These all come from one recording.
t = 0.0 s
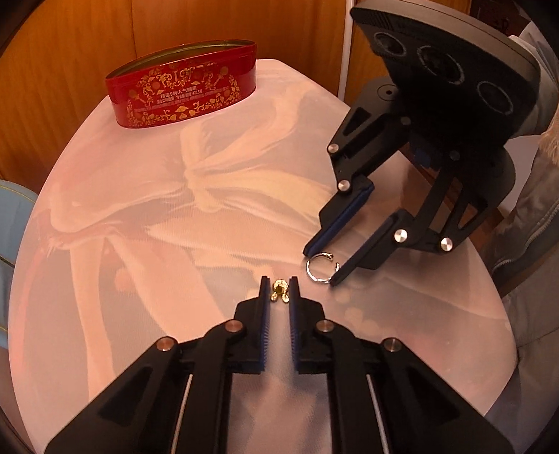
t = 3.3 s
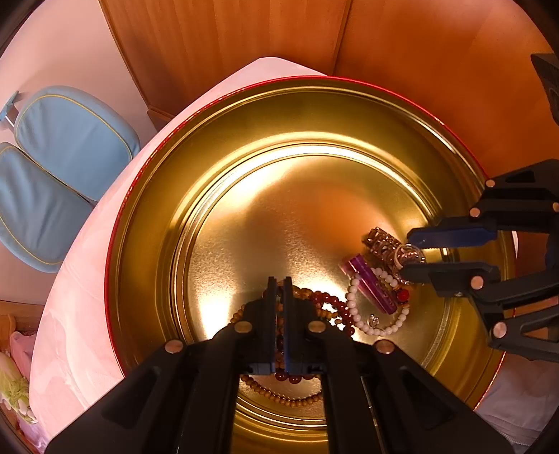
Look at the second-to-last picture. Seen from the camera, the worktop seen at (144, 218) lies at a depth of 15.2 cm.
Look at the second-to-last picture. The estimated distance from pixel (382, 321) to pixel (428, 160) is 10.8 cm.
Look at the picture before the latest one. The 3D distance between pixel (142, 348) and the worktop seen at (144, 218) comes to 10.0 cm.
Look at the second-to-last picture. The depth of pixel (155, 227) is 14.8 cm.
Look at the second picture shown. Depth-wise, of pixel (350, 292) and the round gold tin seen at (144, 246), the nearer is the round gold tin seen at (144, 246).
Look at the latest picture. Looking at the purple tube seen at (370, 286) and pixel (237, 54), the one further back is pixel (237, 54).
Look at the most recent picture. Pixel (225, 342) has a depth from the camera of 6.7 cm.
